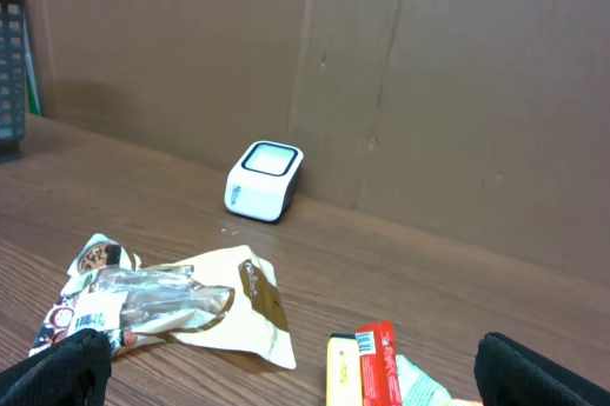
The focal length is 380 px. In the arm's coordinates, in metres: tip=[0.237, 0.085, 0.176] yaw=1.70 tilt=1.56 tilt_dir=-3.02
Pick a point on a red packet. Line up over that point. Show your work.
Red packet: pixel (375, 334)
Going straight down, the gripper lands: below the image
Gap right in the image ≈ 0.090 m
Gap up in the image ≈ 0.180 m
Image right, in the arm's axes = (cos(yaw), sin(yaw)) = (cos(1.70), sin(1.70)) = (-0.129, 0.992)
Image up, in the arm's axes = (-sin(yaw), cos(yaw)) = (-0.992, -0.129)
Move = gap right · image right + gap up · image up = 0.090 · (-0.129, 0.992) + 0.180 · (-0.992, -0.129) = (-0.190, 0.066) m
Target = tip + move = (0.237, 0.085) + (-0.190, 0.066) = (0.047, 0.151) m
Distance to move = √((-0.190)² + 0.066²) = 0.201 m
Lined up before the move (within 0.02 m)? 0.201 ≥ 0.02, so no
